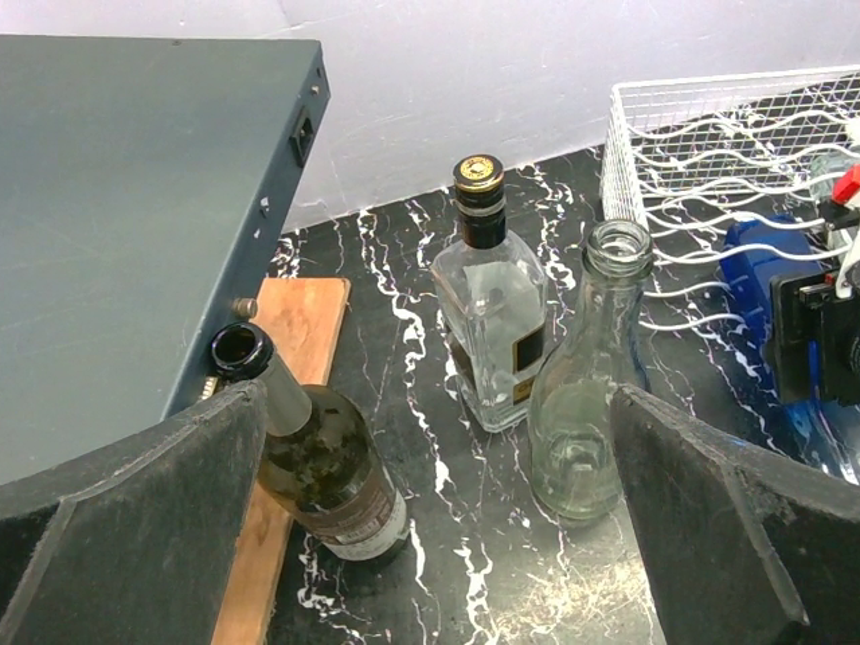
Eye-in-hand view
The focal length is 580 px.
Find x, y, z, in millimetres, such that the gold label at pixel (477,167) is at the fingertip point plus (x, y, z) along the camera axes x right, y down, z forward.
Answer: (21, -108, 177)
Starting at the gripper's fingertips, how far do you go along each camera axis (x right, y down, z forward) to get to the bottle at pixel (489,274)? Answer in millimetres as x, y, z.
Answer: (31, -52, 224)
